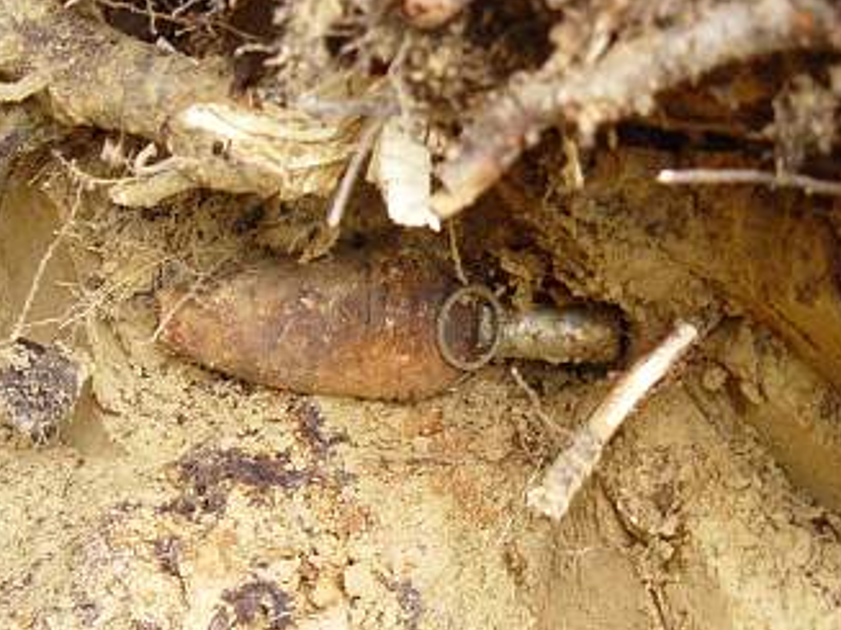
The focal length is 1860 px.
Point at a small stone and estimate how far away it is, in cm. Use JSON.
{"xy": [37, 387], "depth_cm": 88.5}
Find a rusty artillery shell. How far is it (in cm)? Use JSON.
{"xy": [371, 325], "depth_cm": 87.1}
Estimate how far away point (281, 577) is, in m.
0.85
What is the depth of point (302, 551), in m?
0.85
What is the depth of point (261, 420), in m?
0.88
